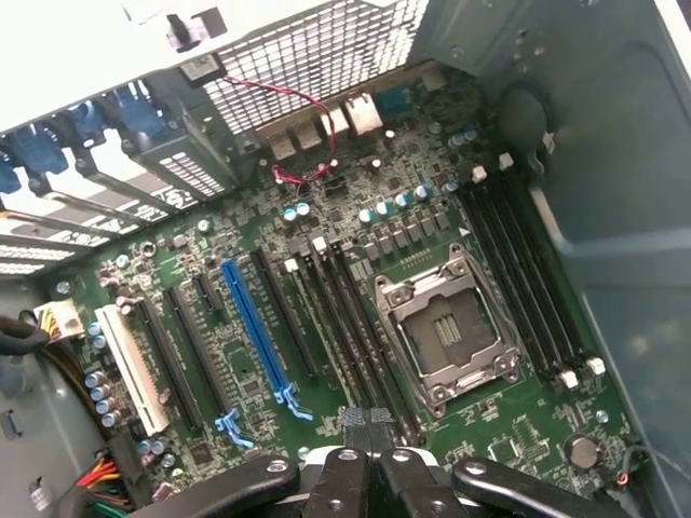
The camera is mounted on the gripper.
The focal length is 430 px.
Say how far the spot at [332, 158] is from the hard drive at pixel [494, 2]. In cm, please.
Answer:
no hard drive visible
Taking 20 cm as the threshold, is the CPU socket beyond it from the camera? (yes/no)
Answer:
yes
